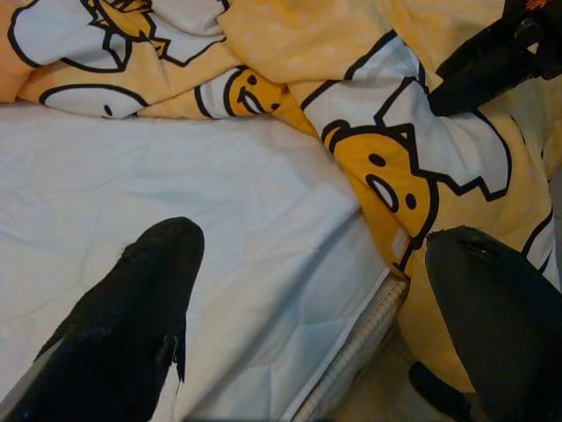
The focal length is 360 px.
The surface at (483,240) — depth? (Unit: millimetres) ~84 mm
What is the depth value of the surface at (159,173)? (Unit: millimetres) ~313 mm
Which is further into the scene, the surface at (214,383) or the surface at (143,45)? The surface at (143,45)
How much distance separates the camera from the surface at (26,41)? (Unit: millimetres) ~347 mm
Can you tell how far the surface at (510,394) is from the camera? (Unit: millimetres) ~65 mm
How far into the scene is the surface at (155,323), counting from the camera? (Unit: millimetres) ~70 mm
